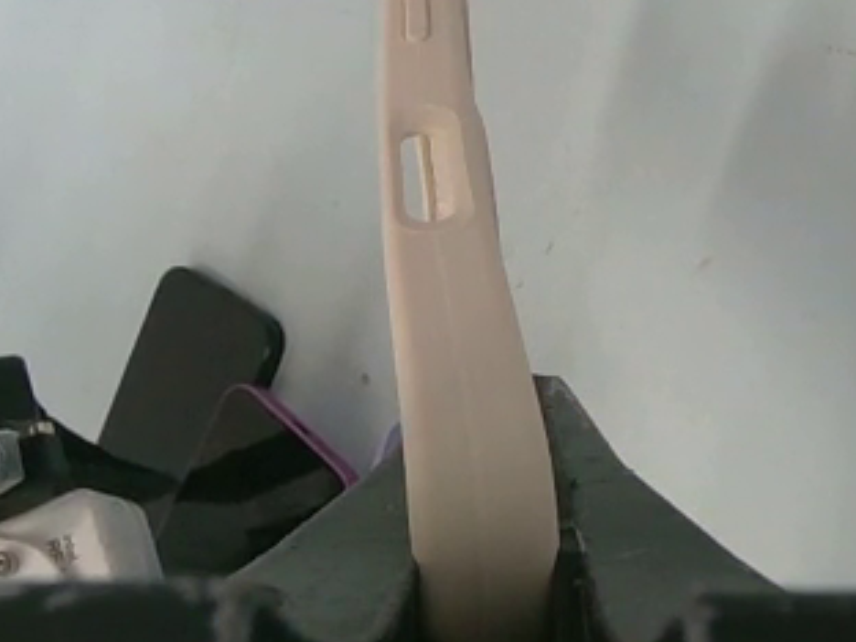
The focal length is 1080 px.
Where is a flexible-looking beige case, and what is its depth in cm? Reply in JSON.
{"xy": [484, 519], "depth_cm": 9.0}
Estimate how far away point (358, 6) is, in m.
0.414
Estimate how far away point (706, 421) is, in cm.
30.6
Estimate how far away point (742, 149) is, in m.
0.313
